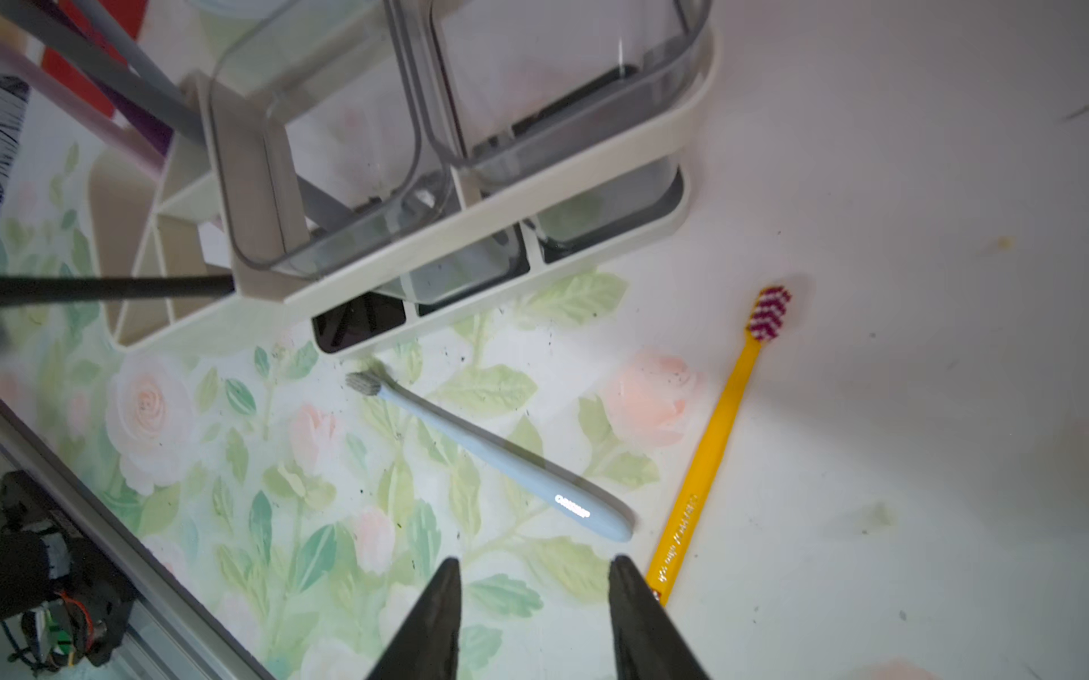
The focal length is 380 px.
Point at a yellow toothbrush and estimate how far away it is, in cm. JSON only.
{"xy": [765, 319], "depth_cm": 16.7}
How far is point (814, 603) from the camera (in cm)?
17.1
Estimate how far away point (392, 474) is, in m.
0.241
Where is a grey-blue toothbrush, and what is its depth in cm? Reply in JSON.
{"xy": [539, 480], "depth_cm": 21.1}
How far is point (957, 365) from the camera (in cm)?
15.8
